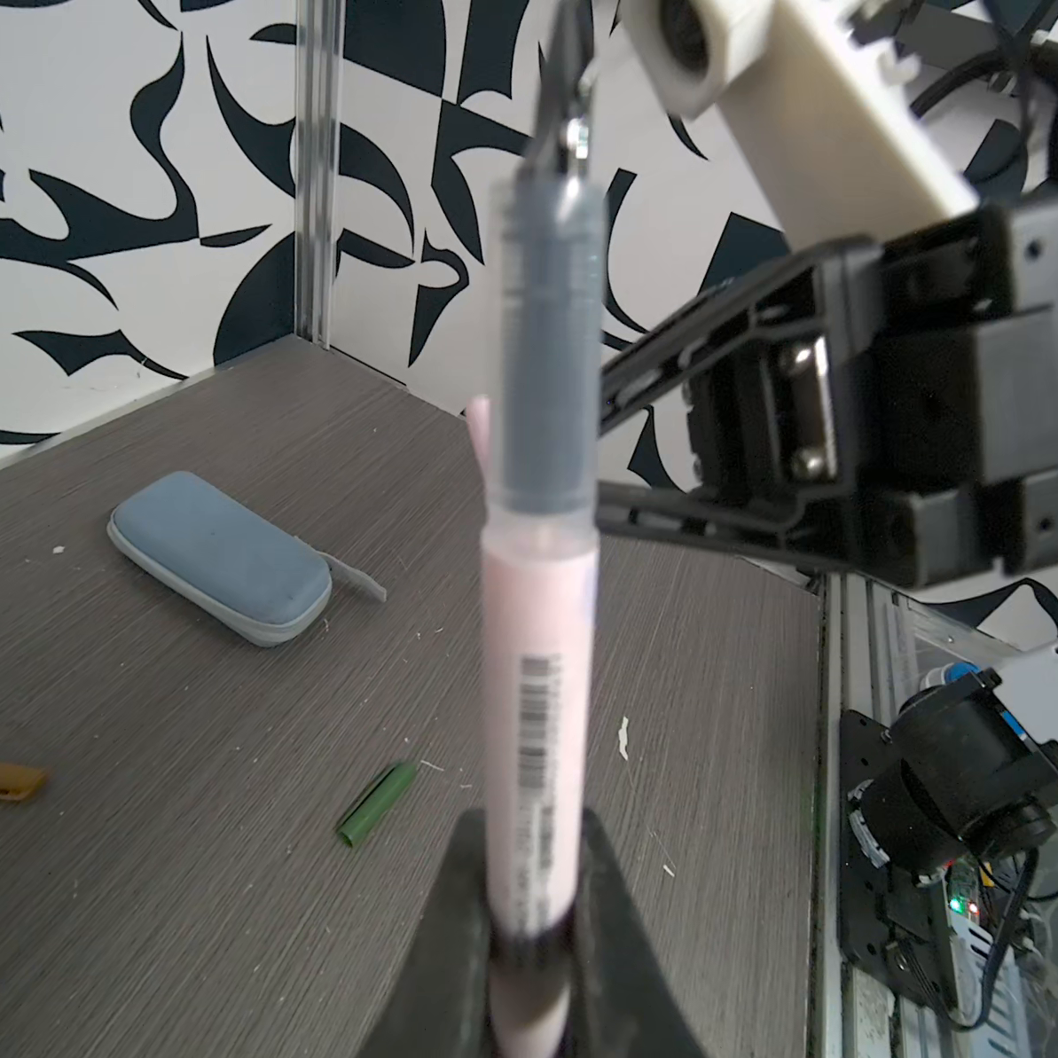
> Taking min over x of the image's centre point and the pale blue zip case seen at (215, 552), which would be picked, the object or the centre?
the object
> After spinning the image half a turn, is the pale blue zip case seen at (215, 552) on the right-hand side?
yes
